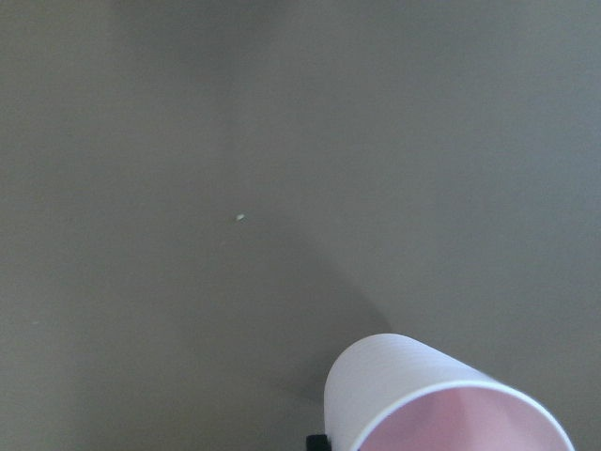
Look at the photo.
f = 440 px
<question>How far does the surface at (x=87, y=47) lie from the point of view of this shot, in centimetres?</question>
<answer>Depth: 20.2 centimetres.</answer>
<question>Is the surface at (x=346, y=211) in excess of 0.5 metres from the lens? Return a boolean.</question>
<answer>false</answer>
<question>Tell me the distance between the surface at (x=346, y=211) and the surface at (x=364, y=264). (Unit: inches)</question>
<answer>Estimated: 1.1 inches.</answer>
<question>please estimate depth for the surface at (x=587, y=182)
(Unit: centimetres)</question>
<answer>It's about 22.2 centimetres away.</answer>
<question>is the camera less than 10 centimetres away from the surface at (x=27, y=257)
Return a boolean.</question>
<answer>false</answer>
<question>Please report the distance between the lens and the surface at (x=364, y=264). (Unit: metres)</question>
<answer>0.218 metres or so.</answer>
